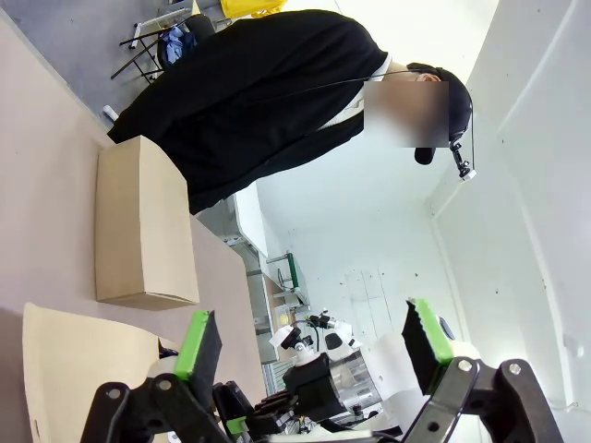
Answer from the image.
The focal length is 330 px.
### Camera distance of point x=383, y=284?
336 cm

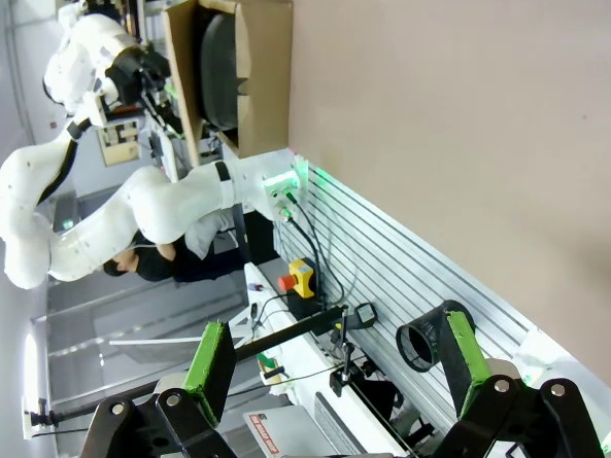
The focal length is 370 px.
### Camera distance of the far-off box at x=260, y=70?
50 cm

